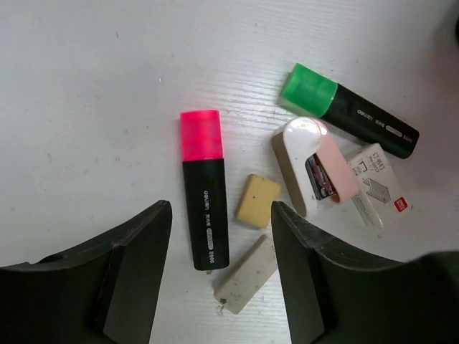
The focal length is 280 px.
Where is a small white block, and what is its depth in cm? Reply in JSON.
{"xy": [257, 266], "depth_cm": 19.2}
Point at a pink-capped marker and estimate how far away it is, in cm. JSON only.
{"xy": [203, 164], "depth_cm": 17.9}
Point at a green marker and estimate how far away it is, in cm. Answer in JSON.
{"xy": [310, 91], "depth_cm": 18.7}
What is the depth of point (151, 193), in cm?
19.2
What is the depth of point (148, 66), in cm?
19.4
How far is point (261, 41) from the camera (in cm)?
20.2
